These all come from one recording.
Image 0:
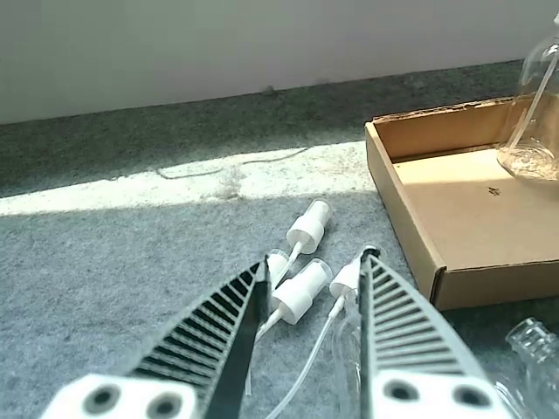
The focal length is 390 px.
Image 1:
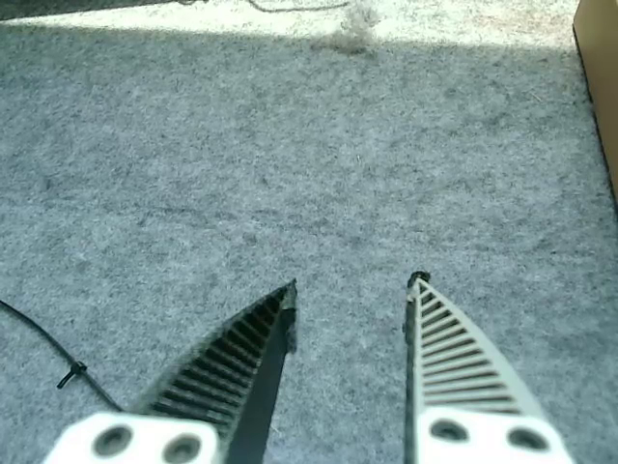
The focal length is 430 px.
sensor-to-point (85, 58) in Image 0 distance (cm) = 44
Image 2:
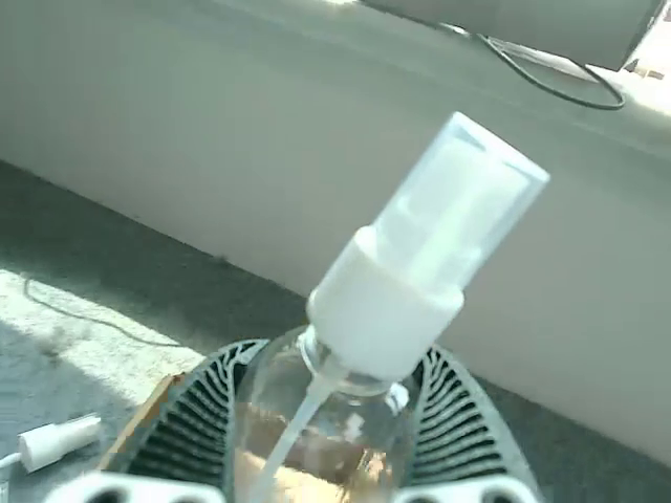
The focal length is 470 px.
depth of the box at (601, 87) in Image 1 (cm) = 21
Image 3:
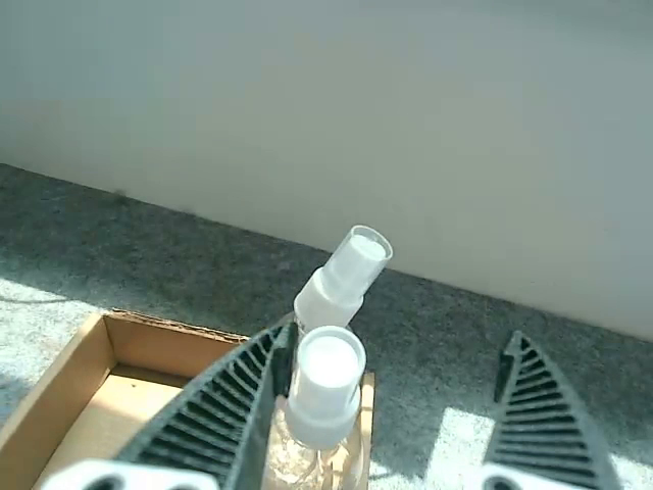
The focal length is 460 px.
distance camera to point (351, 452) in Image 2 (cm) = 10
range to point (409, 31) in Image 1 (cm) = 26
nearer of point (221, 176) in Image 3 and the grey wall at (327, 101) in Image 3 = grey wall at (327, 101) in Image 3
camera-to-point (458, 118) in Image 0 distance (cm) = 32
